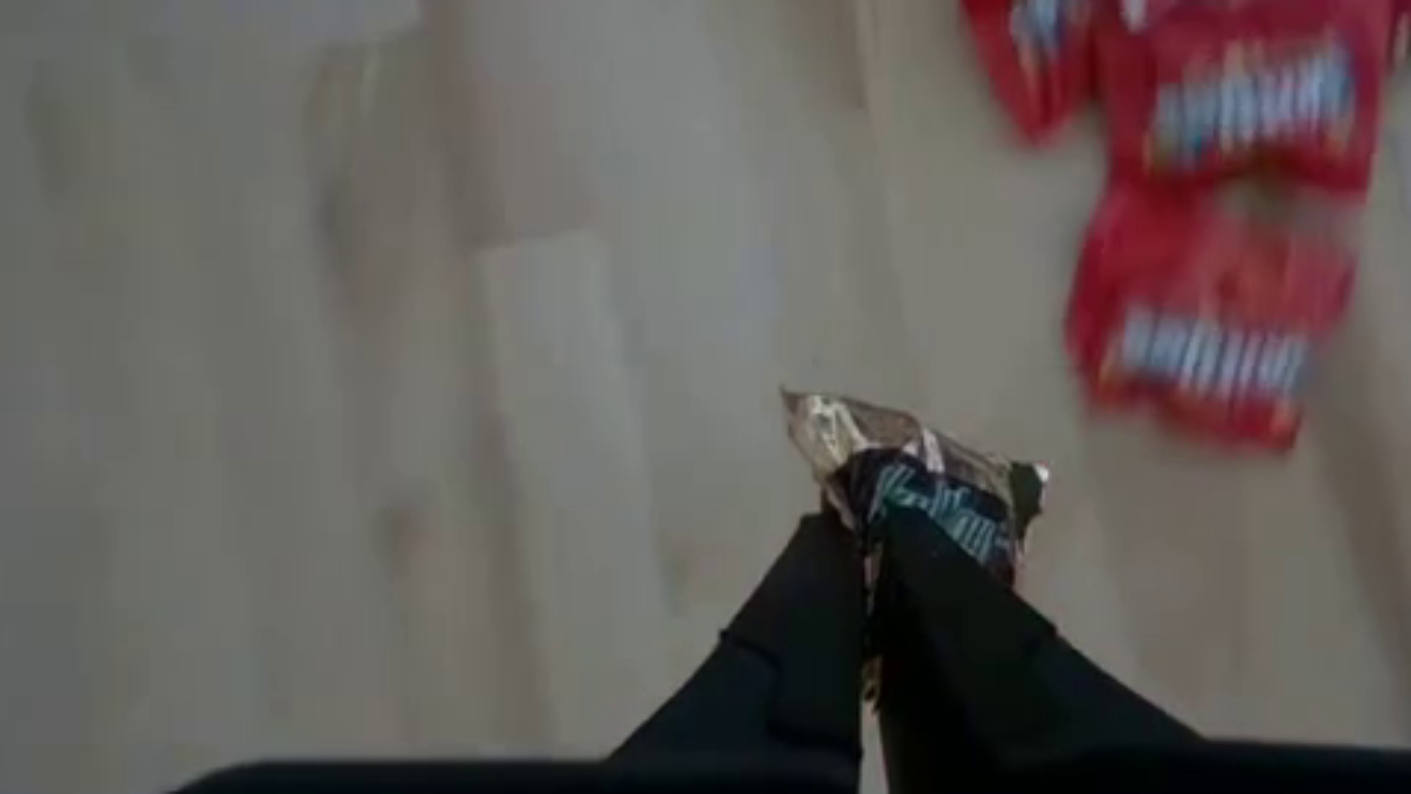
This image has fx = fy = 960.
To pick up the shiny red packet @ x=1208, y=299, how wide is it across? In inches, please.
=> Roughly 2.8 inches.
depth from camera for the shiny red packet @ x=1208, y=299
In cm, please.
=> Close to 28.8 centimeters.
